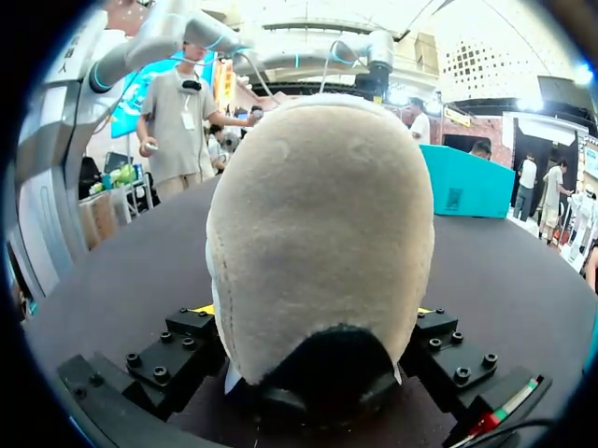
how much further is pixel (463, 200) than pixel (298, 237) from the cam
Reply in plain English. It's 28.1 cm deeper.
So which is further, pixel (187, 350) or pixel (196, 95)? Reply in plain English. Pixel (196, 95) is the farther one.
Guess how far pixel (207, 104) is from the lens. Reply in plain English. 89.8 cm from the camera.
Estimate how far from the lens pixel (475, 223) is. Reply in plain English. Approximately 30.8 cm.
